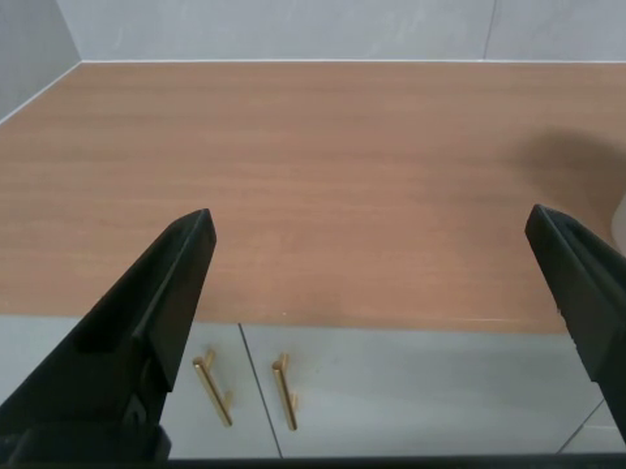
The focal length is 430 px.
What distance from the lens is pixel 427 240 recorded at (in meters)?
0.422

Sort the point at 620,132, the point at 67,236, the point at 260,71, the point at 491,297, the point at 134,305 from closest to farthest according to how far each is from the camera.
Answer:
the point at 134,305 → the point at 491,297 → the point at 67,236 → the point at 620,132 → the point at 260,71

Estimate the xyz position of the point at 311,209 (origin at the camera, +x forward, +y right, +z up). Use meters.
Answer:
(0.468, -0.001, 0.028)

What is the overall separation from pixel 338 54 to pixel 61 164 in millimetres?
503

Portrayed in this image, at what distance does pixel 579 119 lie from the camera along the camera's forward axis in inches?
23.63

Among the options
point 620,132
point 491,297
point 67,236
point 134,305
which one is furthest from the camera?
point 620,132

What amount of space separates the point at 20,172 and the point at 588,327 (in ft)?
2.099

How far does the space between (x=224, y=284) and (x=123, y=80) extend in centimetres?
55.0

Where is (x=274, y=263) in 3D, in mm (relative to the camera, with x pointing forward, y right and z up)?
(408, -36, -28)

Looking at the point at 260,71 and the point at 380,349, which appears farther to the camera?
the point at 260,71

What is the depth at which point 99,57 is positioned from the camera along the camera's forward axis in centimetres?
83.8

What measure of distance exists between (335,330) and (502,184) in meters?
0.272

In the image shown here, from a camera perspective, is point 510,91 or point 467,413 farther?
point 510,91

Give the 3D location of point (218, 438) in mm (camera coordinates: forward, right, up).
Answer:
(635, -141, -308)

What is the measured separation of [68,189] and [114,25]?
435 mm

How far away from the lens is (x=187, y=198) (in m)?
0.492

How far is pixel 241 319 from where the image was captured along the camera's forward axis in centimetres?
36.4

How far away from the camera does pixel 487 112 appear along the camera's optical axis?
62.6cm

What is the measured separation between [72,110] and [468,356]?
0.676 meters

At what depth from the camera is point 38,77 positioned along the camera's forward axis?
0.745 metres

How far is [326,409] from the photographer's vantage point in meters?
0.536

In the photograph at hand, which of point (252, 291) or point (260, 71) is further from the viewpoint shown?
point (260, 71)

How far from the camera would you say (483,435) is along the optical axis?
578mm
